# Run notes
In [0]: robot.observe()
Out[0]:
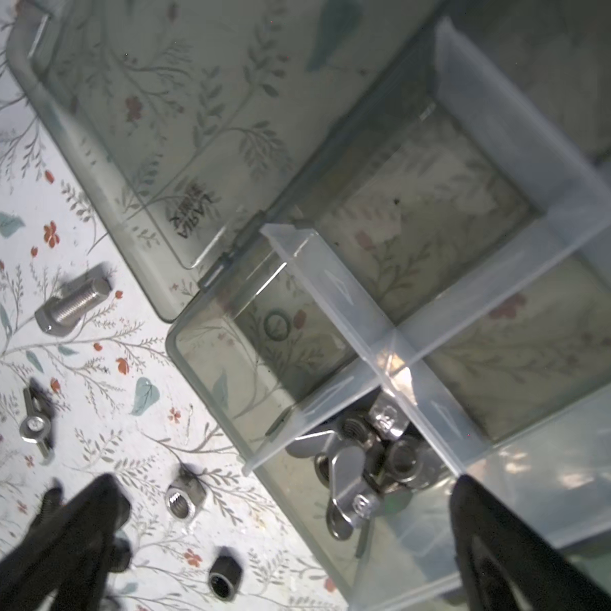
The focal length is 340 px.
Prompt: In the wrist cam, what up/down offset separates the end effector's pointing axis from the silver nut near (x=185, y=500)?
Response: Jog 12.6 cm down.

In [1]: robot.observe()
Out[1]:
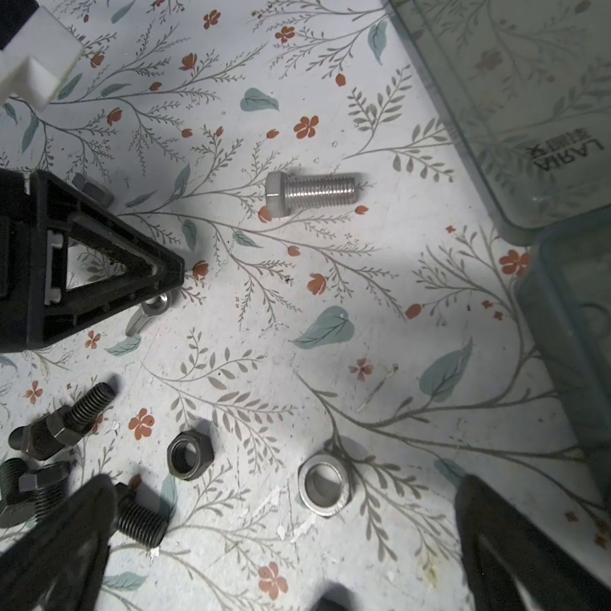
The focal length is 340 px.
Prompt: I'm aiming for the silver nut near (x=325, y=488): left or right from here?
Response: Looks like right.

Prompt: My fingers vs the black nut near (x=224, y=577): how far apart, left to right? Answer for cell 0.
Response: Maybe 3.8 cm left.

